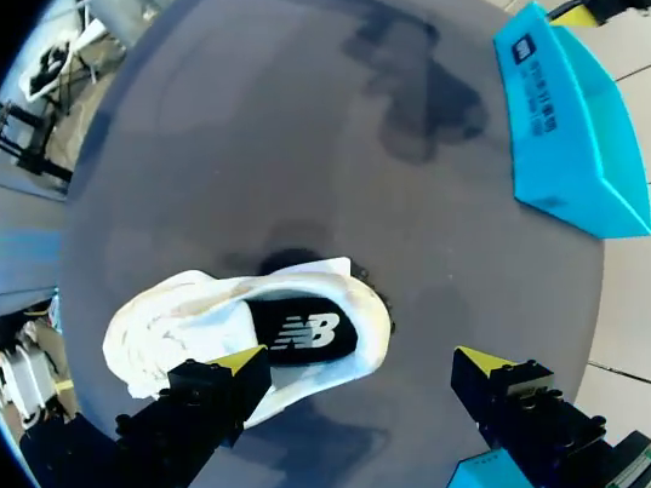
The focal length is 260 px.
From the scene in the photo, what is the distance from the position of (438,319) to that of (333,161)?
0.670 ft

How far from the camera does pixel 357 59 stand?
0.266 m

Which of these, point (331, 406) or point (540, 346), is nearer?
point (331, 406)

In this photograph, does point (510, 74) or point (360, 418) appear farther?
point (510, 74)

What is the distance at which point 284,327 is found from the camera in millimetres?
196

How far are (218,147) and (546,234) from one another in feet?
1.475

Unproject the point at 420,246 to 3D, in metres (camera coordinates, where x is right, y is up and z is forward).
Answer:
(0.099, -0.002, 0.256)

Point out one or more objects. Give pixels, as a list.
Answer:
- white shoe (182, 325)

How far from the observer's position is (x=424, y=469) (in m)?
0.240

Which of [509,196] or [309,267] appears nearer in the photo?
[309,267]

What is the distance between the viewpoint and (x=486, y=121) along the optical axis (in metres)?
0.276

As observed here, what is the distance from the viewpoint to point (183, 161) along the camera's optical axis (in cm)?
24.2

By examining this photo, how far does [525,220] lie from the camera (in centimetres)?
27.1

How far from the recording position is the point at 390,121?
0.263m

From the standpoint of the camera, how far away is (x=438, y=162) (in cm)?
26.4

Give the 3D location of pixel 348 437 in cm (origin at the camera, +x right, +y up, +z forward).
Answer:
(1.9, -22.9, 23.8)

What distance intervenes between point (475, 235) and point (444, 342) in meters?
0.131

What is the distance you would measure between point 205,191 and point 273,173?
75mm
